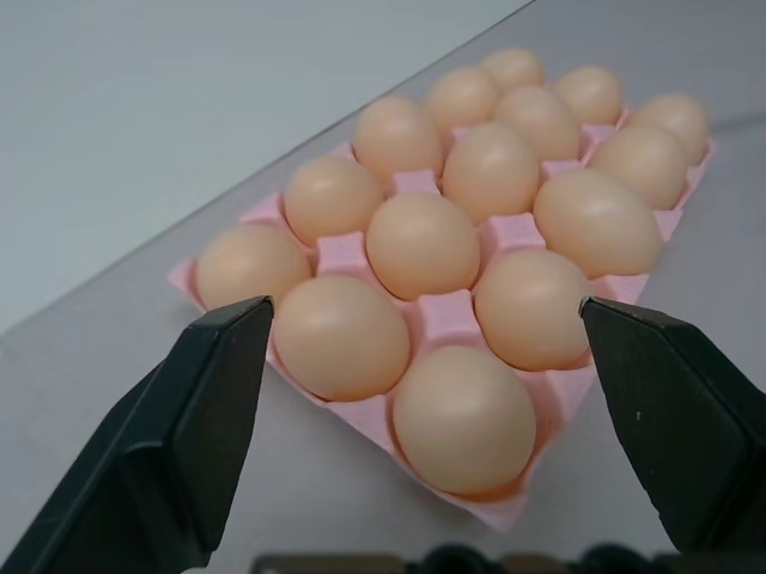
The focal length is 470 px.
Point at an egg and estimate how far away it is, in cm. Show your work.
Position in the image: (463, 411)
Edges: (464, 347), (464, 494)
Apparent size = 494 - 347 = 147 px
Real size ≈ 4.1 cm
Distance = focal length · real size / apparent size = 470 · 4.1 / 147 = 13.1 cm
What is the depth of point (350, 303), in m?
0.139
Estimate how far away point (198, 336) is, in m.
0.076
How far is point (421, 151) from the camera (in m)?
0.199
